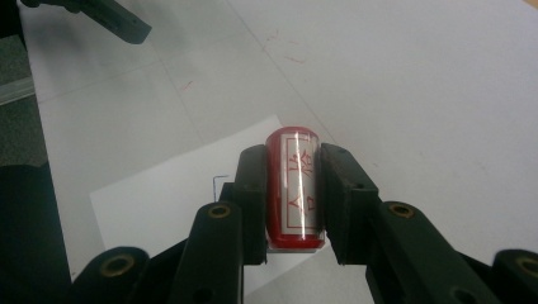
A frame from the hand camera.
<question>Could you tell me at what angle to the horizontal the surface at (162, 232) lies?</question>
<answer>Around 1 degree</answer>
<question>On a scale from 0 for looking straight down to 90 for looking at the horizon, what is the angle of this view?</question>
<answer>Around 29 degrees</answer>
